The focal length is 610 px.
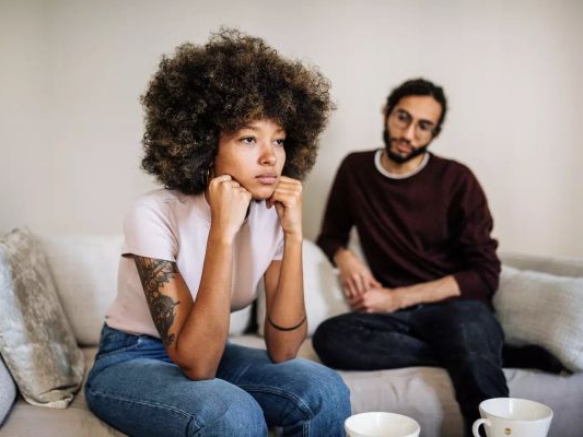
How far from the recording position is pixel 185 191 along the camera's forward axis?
134 cm

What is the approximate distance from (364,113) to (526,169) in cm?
72

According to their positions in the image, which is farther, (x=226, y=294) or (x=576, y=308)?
(x=576, y=308)

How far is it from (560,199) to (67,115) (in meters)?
2.02

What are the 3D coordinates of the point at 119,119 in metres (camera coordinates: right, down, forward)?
(-0.67, -0.38, 2.37)

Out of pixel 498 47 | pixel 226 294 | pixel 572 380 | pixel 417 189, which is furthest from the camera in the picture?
pixel 498 47

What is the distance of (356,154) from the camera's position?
2.26 meters

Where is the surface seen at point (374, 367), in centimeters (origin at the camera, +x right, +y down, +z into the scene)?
(24, 43, 175)

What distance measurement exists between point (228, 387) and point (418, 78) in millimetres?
1678

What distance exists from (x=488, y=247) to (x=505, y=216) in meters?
0.62

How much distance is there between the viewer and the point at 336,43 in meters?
2.51

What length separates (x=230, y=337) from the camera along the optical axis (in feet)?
6.88

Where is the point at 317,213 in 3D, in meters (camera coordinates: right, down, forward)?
(0.11, -0.02, 2.58)

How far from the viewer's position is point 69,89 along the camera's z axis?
2.32 meters

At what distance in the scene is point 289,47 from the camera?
2.47 m

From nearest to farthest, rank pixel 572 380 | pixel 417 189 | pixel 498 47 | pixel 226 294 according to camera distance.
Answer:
1. pixel 226 294
2. pixel 572 380
3. pixel 417 189
4. pixel 498 47

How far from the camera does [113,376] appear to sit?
1236 mm

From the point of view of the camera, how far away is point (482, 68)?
2.56 m

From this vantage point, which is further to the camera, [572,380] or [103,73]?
[103,73]

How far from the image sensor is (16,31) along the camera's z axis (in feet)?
7.43

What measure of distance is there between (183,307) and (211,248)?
0.42 feet

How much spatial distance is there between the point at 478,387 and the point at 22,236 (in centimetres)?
133

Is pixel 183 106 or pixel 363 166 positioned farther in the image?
pixel 363 166
